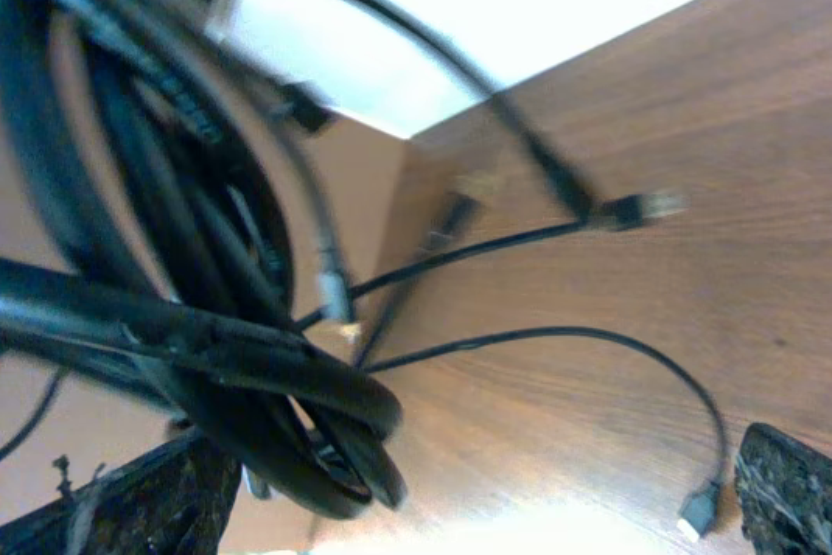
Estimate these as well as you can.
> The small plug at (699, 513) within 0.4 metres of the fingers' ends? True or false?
True.
